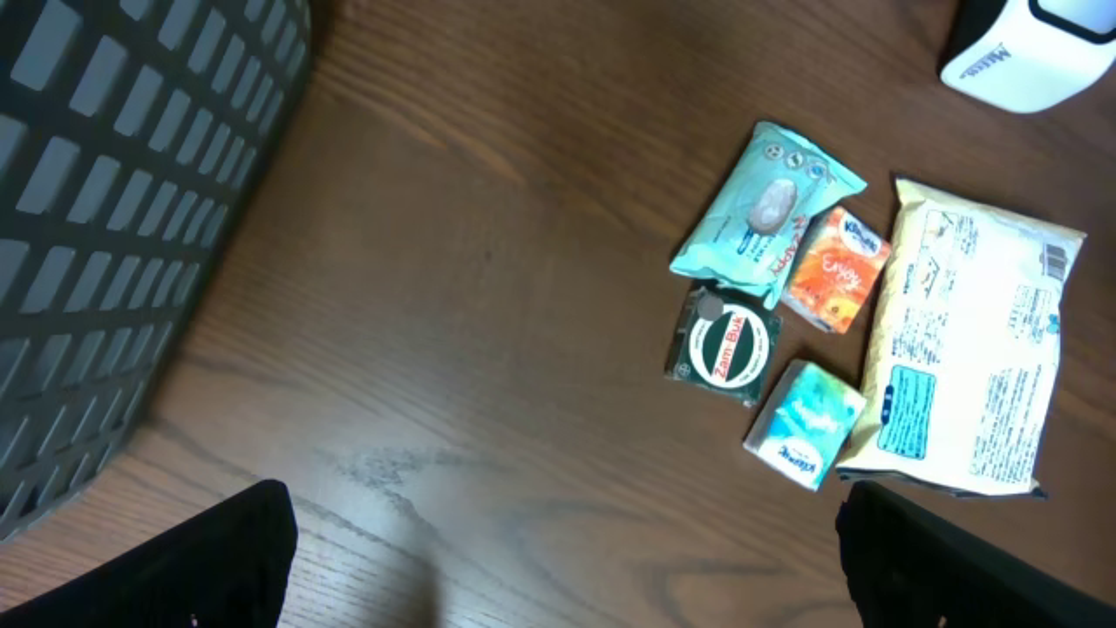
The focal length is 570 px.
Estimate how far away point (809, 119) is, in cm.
41.5
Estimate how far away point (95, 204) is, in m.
0.206
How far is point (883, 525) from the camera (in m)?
0.081
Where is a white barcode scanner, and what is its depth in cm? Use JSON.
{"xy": [1033, 46], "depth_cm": 37.6}
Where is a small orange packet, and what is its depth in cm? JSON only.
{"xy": [846, 253], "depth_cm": 38.1}
